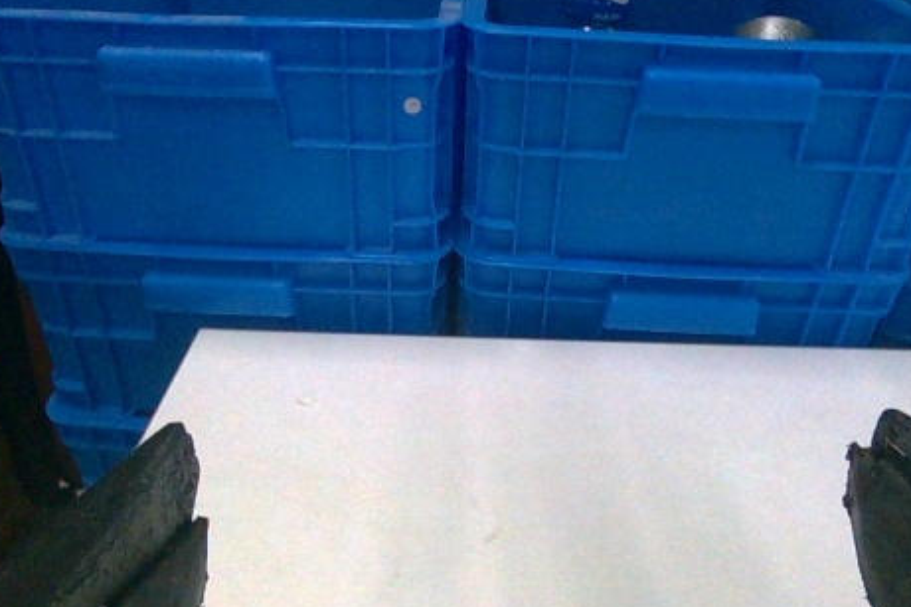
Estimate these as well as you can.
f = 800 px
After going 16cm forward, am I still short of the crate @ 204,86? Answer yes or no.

yes

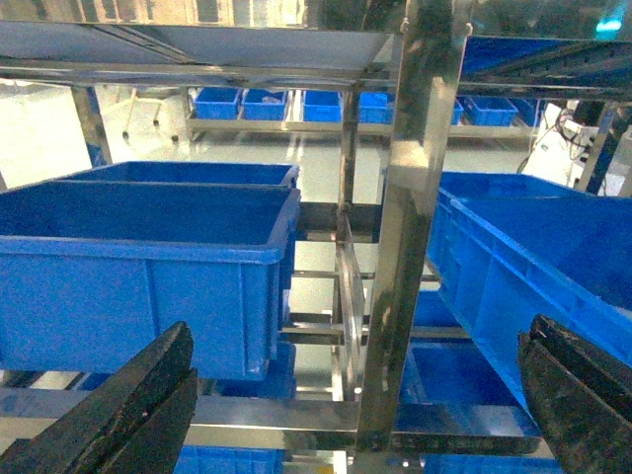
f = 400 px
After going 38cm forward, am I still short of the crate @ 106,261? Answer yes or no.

no

